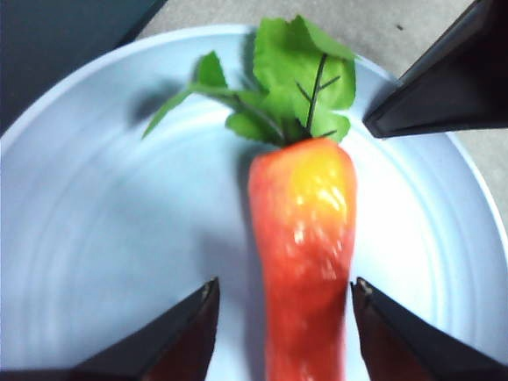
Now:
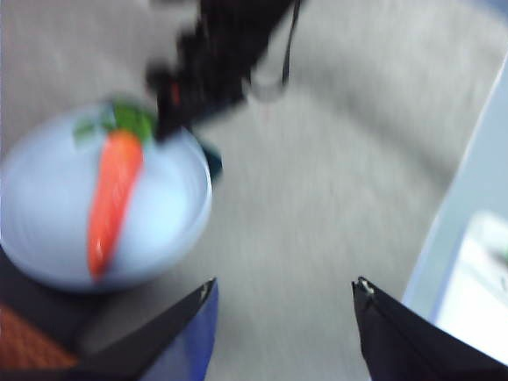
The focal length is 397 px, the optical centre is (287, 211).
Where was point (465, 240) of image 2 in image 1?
out of view
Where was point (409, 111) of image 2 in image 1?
out of view
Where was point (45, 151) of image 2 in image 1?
out of view
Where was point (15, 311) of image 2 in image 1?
out of view
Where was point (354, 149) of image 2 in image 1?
out of view
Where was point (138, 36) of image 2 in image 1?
out of view
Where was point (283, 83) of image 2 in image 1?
out of view
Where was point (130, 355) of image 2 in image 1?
on the gripper
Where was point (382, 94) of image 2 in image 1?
out of view
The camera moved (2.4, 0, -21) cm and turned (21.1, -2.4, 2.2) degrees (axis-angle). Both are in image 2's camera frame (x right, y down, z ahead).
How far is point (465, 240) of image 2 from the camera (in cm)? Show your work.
In image 1: out of view, so can't triangulate
Depth by eye ≈ 48.1 cm
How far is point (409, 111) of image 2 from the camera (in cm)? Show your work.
In image 1: out of view, so can't triangulate
Depth by eye ≈ 57.7 cm
